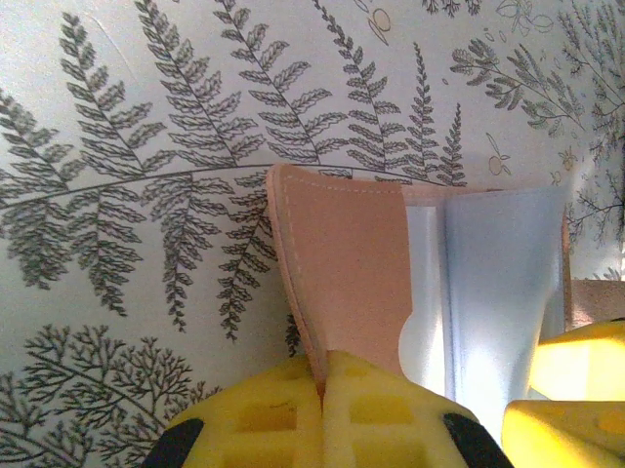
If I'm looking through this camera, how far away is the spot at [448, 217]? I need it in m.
0.136 m
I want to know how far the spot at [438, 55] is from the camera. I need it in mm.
138 mm
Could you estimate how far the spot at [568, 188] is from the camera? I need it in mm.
188 mm
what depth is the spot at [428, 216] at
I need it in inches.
5.1 in
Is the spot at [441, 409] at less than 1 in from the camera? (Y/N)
N
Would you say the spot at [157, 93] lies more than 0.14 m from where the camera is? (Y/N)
N
